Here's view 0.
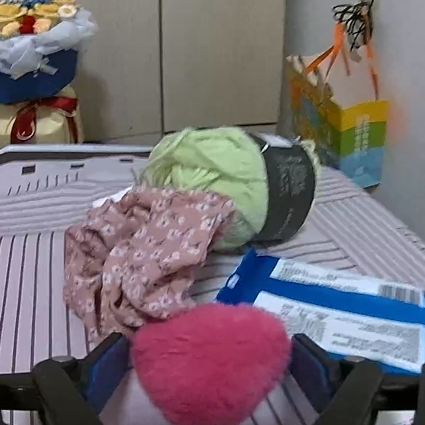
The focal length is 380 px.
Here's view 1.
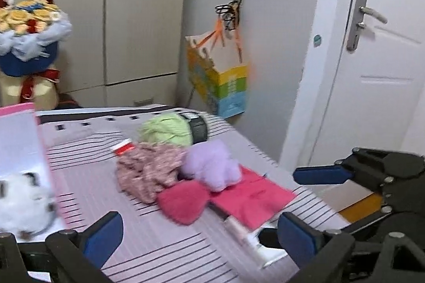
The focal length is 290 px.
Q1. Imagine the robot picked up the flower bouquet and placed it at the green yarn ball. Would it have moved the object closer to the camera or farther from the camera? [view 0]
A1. closer

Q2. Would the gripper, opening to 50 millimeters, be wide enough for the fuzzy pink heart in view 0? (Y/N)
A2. N

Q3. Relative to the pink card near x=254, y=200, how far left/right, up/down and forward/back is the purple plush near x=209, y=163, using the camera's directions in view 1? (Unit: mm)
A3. 59 millimeters left, 48 millimeters up and 18 millimeters forward

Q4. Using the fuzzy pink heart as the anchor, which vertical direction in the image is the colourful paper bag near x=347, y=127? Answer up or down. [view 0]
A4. up

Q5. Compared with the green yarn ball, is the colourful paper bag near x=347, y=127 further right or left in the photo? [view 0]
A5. right

